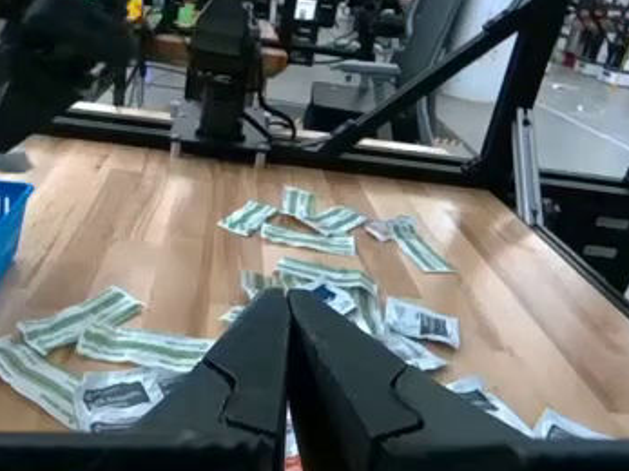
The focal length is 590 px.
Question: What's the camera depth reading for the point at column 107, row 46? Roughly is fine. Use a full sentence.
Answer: The photo places the point at column 107, row 46 at a depth of 13 inches.

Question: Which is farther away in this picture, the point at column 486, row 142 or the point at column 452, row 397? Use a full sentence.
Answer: Of the point at column 486, row 142 and the point at column 452, row 397, the one with the larger depth is the point at column 486, row 142.

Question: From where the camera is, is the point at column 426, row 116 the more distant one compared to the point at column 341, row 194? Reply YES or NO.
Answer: YES

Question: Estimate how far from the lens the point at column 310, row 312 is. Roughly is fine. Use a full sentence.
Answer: The camera sees the point at column 310, row 312 at a depth of 4 inches.

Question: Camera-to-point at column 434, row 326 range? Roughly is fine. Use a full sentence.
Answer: Relative to the camera, the point at column 434, row 326 sits at a depth of 18 inches.

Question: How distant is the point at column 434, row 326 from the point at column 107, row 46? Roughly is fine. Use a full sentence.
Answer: A straight line from the point at column 107, row 46 to the point at column 434, row 326 would be 12 inches long.

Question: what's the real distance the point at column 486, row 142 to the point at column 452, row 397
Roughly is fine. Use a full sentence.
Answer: Between the point at column 486, row 142 and the point at column 452, row 397, the distance is 30 inches.

